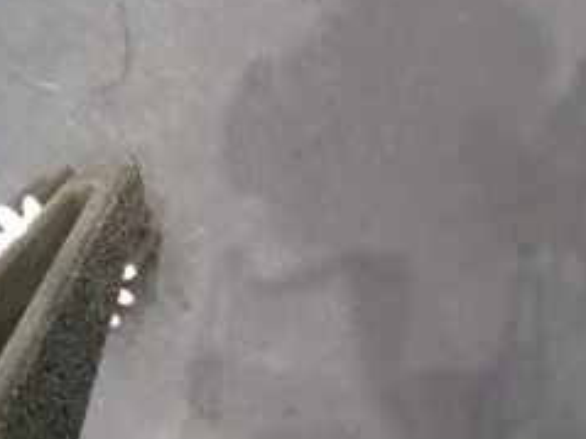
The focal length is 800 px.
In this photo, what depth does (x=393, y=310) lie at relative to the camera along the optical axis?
28.3 centimetres

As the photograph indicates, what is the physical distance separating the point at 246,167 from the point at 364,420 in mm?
107

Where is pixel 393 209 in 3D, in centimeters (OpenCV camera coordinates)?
(3.5, -0.3, 26.9)

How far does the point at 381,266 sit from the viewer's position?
0.277 metres

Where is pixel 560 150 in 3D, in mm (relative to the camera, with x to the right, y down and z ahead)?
(88, -23, 255)

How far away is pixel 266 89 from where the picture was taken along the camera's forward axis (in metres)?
0.260

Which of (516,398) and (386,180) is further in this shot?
(516,398)

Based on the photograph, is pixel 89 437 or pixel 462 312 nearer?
pixel 462 312

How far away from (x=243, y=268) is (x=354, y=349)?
50 millimetres

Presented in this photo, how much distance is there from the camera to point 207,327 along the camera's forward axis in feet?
0.966

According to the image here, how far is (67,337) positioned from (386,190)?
0.588 ft

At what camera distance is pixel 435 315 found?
28.2 centimetres

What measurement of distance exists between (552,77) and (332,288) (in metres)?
0.104

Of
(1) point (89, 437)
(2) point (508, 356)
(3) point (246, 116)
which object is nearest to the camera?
(3) point (246, 116)

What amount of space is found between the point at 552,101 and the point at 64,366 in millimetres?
195

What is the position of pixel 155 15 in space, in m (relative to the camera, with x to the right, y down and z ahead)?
(-0.042, -0.064, 0.256)

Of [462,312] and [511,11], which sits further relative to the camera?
[462,312]

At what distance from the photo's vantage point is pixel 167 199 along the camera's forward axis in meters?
0.278

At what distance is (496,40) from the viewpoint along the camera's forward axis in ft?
0.802

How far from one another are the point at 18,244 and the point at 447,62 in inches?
6.84

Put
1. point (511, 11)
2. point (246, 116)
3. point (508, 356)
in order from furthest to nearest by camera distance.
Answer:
point (508, 356) → point (246, 116) → point (511, 11)

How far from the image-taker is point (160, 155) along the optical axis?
273mm

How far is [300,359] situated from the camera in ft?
0.967
